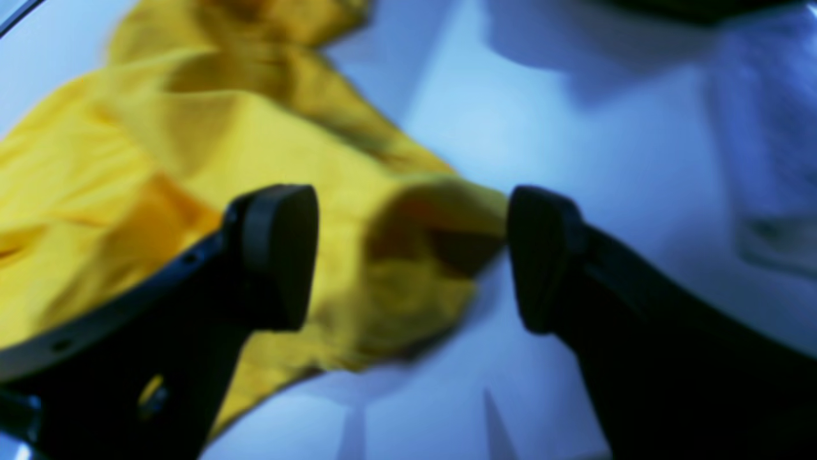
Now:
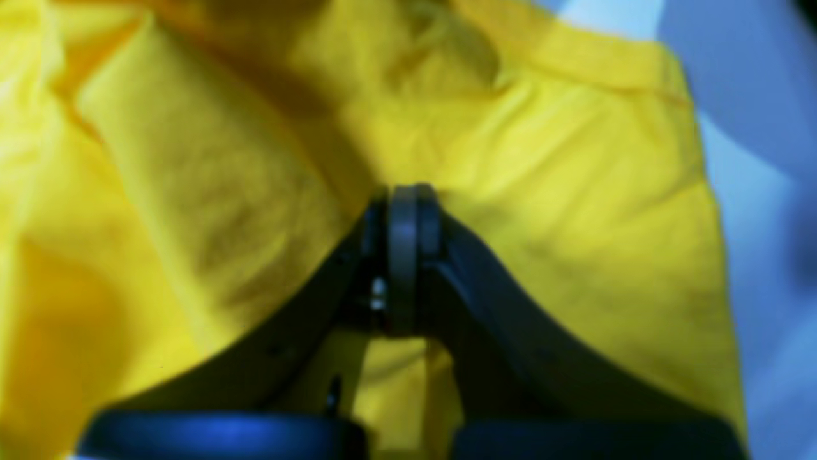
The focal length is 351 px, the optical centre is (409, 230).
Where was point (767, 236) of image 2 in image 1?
[565, 80]
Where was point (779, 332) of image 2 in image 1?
[587, 119]
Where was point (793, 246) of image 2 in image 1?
[580, 80]
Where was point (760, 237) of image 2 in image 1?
[561, 81]
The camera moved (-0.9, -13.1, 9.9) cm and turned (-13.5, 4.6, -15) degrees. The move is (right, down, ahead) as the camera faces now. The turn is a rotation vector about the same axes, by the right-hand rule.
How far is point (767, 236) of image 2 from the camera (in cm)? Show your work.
Same point in image 1: (565, 80)
Lens distortion: small
With the camera's turn undone = (565, 80) rotated by (13.5, -4.6, 15) degrees = (596, 28)
Parallax in y = 28 - 236 = -208 px
Pixels from centre = 28 - 230 = -202 px
Depth = (focal length · move down - pixels from centre · move ahead) / parallax = (351 · (-13.1) - (-202) · 9.9) / (-208) = (-4598.1 - (-1999.8)) / (-208) = -2598.3 / (-208) = 12.5 cm
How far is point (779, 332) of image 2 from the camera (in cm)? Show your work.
Same point in image 1: (587, 119)
Lens distortion: too large to triangulate
Estimated depth ≈ 12.1 cm
